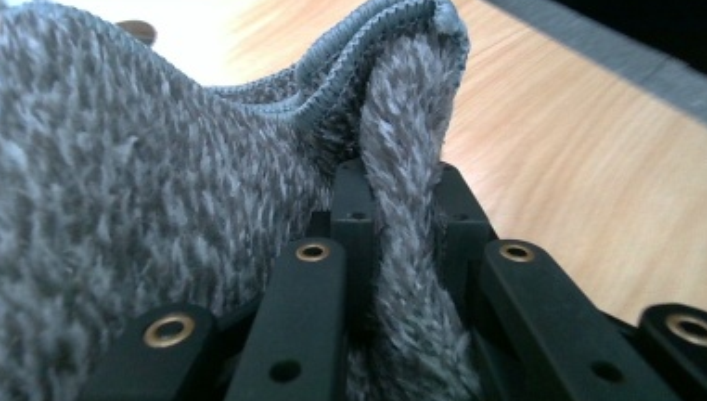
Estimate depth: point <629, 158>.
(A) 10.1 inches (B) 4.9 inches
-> A
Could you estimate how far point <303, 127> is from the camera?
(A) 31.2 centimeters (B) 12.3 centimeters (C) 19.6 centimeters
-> B
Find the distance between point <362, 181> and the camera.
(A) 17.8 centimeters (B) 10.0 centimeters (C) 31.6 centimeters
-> B
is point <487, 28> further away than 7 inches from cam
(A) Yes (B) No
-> A
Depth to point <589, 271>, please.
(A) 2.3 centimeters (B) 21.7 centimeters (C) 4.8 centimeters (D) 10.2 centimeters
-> B
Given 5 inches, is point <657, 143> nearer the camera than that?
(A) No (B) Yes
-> A
